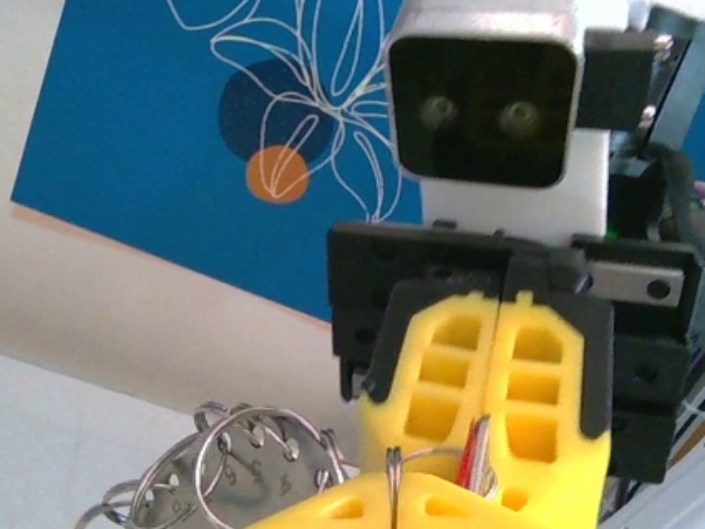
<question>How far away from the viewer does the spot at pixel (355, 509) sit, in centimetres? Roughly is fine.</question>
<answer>8 cm or so.</answer>
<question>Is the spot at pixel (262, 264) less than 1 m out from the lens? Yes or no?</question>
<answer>Yes.</answer>
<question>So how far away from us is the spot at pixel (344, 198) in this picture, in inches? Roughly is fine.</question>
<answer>Close to 26 in.</answer>
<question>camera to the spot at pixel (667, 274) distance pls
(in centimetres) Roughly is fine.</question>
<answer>Its depth is about 17 cm.</answer>
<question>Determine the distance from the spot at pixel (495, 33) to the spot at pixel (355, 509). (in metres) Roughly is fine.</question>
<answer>About 0.10 m.</answer>
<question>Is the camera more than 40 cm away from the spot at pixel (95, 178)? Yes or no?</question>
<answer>Yes.</answer>
